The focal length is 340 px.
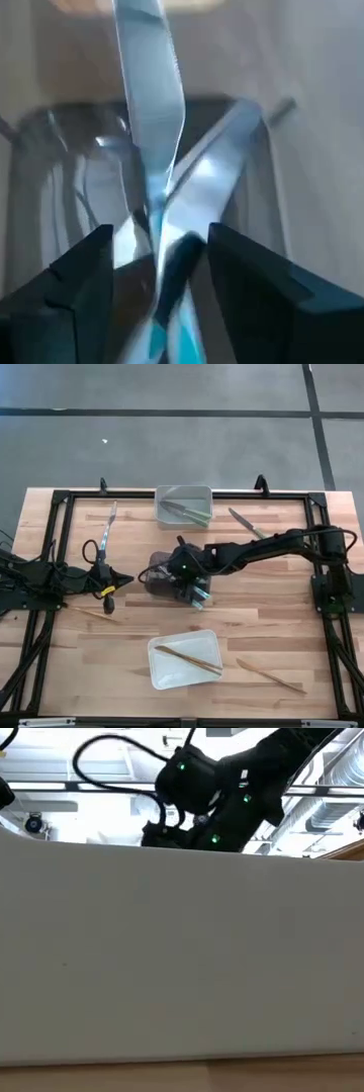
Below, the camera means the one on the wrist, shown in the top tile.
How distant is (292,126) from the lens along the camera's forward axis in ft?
0.554

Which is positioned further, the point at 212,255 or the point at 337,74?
the point at 337,74

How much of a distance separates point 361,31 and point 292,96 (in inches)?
2.13

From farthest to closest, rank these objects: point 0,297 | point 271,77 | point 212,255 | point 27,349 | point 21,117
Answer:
point 271,77 → point 21,117 → point 0,297 → point 212,255 → point 27,349

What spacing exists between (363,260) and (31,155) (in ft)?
0.505

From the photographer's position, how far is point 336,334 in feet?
0.173

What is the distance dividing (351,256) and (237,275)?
3.69 inches

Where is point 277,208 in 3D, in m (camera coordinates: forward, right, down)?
(0.157, 0.041, 0.012)

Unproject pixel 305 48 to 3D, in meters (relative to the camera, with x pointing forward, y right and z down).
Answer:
(0.181, 0.061, -0.068)

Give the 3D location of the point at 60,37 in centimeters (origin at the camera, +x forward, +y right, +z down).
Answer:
(16.6, -6.3, -7.5)

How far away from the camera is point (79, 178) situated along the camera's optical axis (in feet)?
0.489

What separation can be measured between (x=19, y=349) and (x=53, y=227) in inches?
4.51

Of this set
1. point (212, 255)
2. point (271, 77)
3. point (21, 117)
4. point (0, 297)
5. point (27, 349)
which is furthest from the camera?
point (271, 77)

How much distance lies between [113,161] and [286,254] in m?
0.086

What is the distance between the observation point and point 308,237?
156mm

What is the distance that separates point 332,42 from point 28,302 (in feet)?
0.617

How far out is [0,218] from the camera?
0.459 ft

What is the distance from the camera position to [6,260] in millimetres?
136

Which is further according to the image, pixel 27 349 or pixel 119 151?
pixel 119 151

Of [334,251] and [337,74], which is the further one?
[337,74]

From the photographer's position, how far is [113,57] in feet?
0.545

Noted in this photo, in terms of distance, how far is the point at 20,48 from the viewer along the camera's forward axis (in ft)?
0.529

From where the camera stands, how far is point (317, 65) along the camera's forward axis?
17.9 cm
